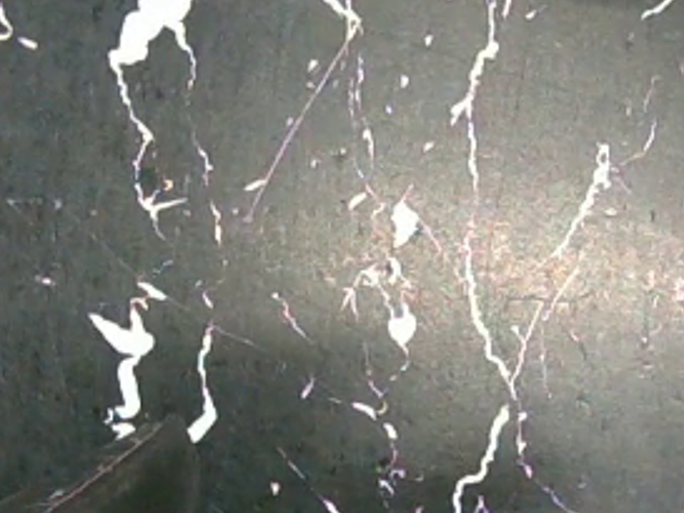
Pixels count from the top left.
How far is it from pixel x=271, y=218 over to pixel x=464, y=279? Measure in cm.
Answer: 4.3 centimetres.
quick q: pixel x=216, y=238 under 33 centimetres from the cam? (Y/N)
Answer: Y.
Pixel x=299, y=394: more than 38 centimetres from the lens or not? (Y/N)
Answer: N.
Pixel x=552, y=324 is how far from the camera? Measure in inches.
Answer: 8.3 inches.
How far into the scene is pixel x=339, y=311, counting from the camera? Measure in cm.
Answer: 21.1 centimetres.
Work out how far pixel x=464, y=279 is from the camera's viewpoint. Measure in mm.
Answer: 212 millimetres.
